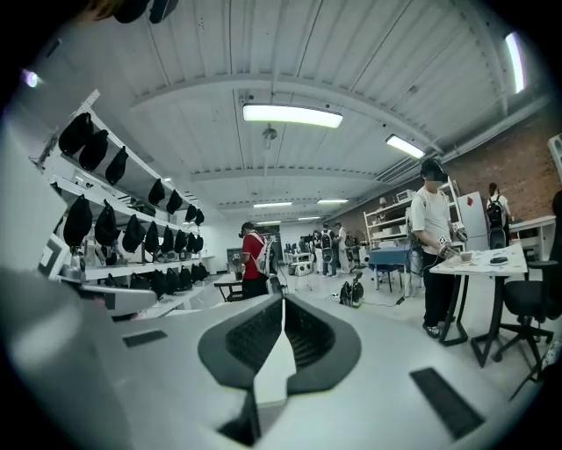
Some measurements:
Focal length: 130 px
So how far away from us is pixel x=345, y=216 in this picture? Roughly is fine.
Roughly 5.1 m.

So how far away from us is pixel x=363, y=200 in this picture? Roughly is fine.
Roughly 4.4 m.

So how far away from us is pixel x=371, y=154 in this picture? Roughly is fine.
Roughly 2.5 m.

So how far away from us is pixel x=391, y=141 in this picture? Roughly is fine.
Roughly 1.6 m.

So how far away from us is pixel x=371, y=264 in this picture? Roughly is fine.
Roughly 2.4 m.

